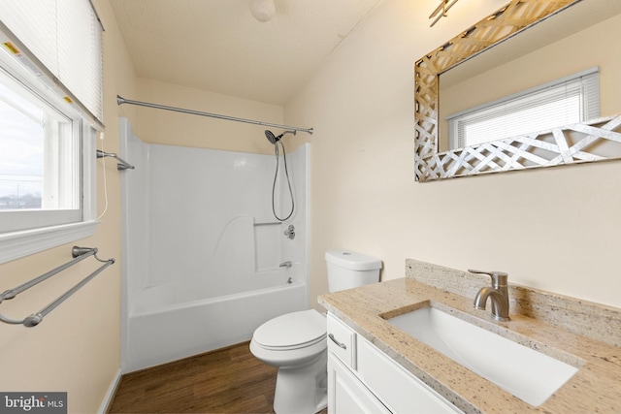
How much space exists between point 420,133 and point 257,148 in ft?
6.53

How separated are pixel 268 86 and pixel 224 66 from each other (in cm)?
47

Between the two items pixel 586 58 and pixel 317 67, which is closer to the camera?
pixel 586 58

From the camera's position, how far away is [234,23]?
154 centimetres

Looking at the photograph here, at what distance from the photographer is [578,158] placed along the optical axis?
2.22 feet

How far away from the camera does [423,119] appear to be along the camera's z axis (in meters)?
1.12

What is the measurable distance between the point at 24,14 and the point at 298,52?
152 centimetres

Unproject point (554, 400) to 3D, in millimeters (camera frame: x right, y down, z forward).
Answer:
(456, 363, 436)

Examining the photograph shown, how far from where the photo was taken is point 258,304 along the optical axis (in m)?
2.12

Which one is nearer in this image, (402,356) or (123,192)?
(402,356)

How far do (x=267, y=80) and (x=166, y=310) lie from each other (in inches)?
85.8

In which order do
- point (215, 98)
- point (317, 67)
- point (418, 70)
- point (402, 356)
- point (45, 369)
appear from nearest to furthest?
1. point (402, 356)
2. point (45, 369)
3. point (418, 70)
4. point (317, 67)
5. point (215, 98)

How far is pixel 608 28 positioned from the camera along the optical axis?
0.63 metres

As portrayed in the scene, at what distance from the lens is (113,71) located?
1.50 m

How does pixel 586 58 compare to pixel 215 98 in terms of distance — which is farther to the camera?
pixel 215 98

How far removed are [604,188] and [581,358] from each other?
0.46 meters

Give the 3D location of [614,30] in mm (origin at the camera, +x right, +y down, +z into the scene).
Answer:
(804, -467, 617)

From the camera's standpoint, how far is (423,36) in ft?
3.72

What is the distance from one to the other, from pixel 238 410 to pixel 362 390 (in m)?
1.06

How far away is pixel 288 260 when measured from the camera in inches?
103

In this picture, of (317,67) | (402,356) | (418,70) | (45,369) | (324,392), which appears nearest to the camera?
(402,356)

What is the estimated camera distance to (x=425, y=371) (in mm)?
539

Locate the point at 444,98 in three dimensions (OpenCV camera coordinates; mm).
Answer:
(597, -483, 1036)
